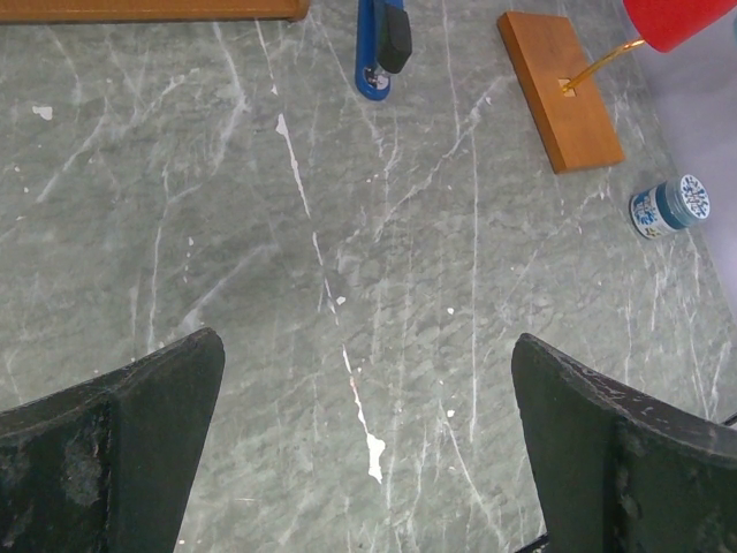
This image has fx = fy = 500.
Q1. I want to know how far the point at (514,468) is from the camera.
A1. 45.7 cm

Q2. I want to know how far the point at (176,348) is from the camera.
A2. 12.4 cm

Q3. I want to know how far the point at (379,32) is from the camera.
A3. 46.7 cm

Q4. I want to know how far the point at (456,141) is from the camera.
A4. 53.7 cm

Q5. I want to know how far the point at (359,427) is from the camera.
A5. 40.4 cm

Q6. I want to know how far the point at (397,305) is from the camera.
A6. 44.9 cm

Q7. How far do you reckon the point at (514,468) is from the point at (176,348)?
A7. 41.4 cm

